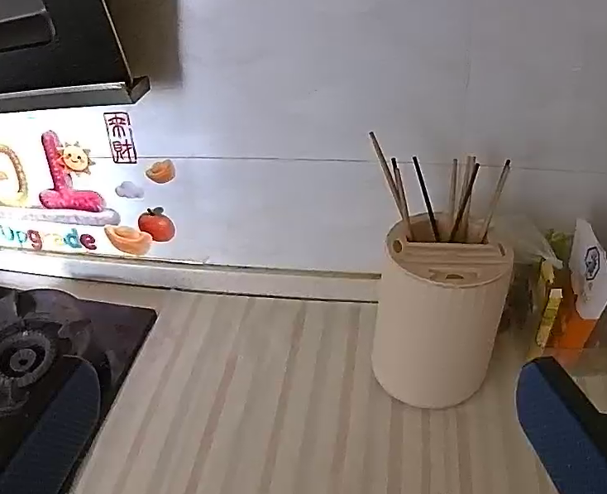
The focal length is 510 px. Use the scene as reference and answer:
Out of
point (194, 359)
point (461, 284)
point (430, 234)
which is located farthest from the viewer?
point (194, 359)

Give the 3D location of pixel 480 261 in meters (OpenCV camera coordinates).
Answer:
(0.190, 0.018, 0.525)

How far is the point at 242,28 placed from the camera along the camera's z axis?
0.57 metres

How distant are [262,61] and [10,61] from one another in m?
0.33

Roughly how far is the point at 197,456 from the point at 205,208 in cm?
35.7

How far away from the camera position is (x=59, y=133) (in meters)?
0.70

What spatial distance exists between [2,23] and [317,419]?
0.63 metres

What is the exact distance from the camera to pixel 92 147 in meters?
0.71

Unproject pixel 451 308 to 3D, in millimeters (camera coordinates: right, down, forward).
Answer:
(154, 65, 512)

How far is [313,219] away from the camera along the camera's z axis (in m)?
0.73

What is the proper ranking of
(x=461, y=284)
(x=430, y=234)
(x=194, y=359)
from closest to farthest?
(x=461, y=284)
(x=430, y=234)
(x=194, y=359)

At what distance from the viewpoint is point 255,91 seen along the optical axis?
2.036 feet

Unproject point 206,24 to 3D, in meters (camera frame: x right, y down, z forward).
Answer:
(-0.120, -0.271, 0.573)

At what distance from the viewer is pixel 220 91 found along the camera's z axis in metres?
0.63

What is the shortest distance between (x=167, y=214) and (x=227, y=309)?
17.4 centimetres

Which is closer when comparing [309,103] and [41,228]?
[309,103]

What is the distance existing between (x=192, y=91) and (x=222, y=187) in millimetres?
149

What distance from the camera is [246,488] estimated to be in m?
0.53

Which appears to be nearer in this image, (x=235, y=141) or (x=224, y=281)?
(x=235, y=141)

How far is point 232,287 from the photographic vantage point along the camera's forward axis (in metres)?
0.81

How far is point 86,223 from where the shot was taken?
2.621ft

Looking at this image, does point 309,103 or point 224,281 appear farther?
point 224,281

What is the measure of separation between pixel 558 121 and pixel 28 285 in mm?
906
